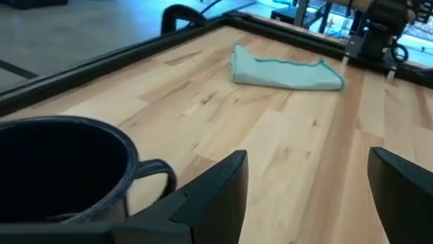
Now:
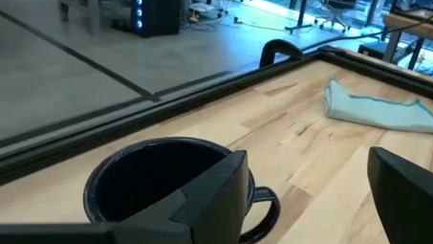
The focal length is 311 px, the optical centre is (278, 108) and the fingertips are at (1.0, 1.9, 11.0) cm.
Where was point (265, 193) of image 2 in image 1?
[157, 166]
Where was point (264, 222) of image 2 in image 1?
[163, 194]
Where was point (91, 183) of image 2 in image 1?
out of view
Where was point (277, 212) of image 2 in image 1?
[174, 184]
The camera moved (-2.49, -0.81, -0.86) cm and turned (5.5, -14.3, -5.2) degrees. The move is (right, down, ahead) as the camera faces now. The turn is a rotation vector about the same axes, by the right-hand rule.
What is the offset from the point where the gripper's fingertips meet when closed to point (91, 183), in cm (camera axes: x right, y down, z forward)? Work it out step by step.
Match in image 1: out of view, so can't triangulate
Depth by eye ~ 18.6 cm
Right of the camera = (x - centre x) * depth / focal length = (91 - 278) * 18.6 / 311 = -11.2 cm
Down from the camera = (y - centre y) * depth / focal length = (183 - 108) * 18.6 / 311 = 4.5 cm
From the fingertips = (right, down, depth) - fingertips = (-11.2, 4.5, 18.6) - (1.0, 1.9, 11.0) = (-12.2, 2.6, 7.6) cm
Is that point where the fingertips would close? no
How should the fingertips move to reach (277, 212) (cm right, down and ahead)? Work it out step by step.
Match in image 1: (174, 184)
Lens distortion: small
With the camera's turn undone = (174, 184) rotated by (-5.5, 14.3, 5.2) degrees = (246, 206)
Shift in x = 246 - 277 = -31 px
Pixels from centre = 246 - 278 = -32 px
Depth = (focal length * move right - pixels from centre * move ahead) / shift = (311 * (-2.49) - (-32) * (-0.86)) / (-31) = (-774.39 - 27.52) / (-31) = -801.91 / (-31) = 25.9 cm
Right of the camera = (x - centre x) * depth / focal length = (277 - 278) * 25.9 / 311 = -0.1 cm
Down from the camera = (y - centre y) * depth / focal length = (212 - 108) * 25.9 / 311 = 8.7 cm
From the fingertips = (right, down, depth) - fingertips = (-0.1, 8.7, 25.9) - (1.0, 1.9, 11.0) = (-1.1, 6.8, 14.9) cm
Is that point where the fingertips would close? no
